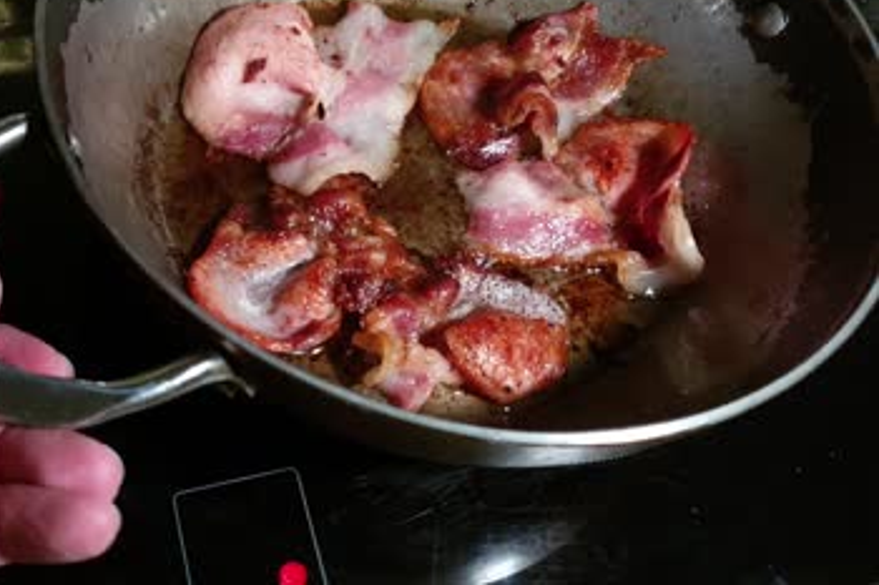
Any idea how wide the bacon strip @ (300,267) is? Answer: 6.6 centimetres
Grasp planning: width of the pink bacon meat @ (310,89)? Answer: 8.2 centimetres
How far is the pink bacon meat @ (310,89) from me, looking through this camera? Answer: 55.5 centimetres
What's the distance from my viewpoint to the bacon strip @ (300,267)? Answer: 50.8 centimetres
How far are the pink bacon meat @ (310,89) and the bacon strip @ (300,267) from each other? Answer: 7.8 centimetres
